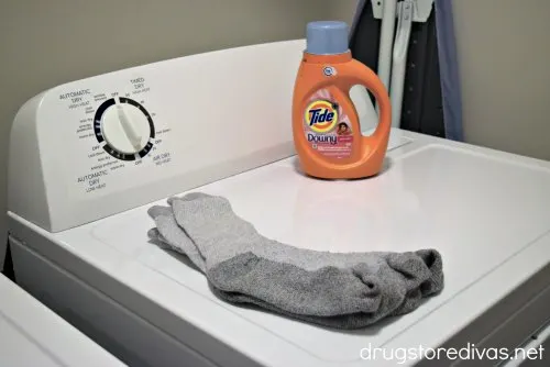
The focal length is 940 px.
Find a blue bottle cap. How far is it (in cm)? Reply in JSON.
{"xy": [327, 37], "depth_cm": 144.1}
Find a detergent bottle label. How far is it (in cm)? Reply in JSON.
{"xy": [327, 126], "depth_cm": 147.4}
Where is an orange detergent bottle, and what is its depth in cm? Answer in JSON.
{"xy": [336, 109], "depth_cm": 146.7}
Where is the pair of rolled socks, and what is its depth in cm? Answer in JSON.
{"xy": [294, 267], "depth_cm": 116.1}
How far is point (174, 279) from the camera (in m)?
1.191
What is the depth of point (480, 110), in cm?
164.7
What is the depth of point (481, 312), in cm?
111.7
